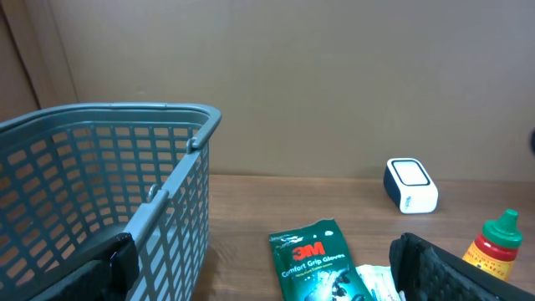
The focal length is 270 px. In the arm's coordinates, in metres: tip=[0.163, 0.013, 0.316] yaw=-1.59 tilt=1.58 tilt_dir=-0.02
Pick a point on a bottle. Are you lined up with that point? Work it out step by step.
Bottle: pixel (493, 250)
Spot straight below the gripper: below the image
Offset right in the image: about 0.283 m
Offset up in the image: about 0.179 m
Image right, in the arm's axes = (cos(yaw), sin(yaw)) = (cos(-1.59), sin(-1.59)) = (-0.019, -1.000)
Image up, in the arm's axes = (-sin(yaw), cos(yaw)) = (1.000, -0.019)
Move = offset right * image right + offset up * image up = 0.283 * (-0.019, -1.000) + 0.179 * (1.000, -0.019) = (0.174, -0.286) m
Target = tip + move = (0.163, 0.013) + (0.174, -0.286) = (0.337, -0.273) m
Length of the move = sqrt(0.174^2 + (-0.286)^2) = 0.335 m
Lined up (within 0.02 m)? 0.335 >= 0.02, so no
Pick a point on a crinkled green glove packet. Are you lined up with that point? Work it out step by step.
Crinkled green glove packet: pixel (316, 272)
Spot straight below the gripper: below the image
Offset right in the image: about 0.080 m
Offset up in the image: about 0.243 m
Image right, in the arm's axes = (cos(yaw), sin(yaw)) = (cos(-1.59), sin(-1.59)) = (-0.019, -1.000)
Image up, in the arm's axes = (-sin(yaw), cos(yaw)) = (1.000, -0.019)
Move = offset right * image right + offset up * image up = 0.080 * (-0.019, -1.000) + 0.243 * (1.000, -0.019) = (0.241, -0.085) m
Target = tip + move = (0.163, 0.013) + (0.241, -0.085) = (0.404, -0.072) m
Length of the move = sqrt(0.241^2 + (-0.085)^2) = 0.256 m
Lined up (within 0.02 m)? 0.256 >= 0.02, so no
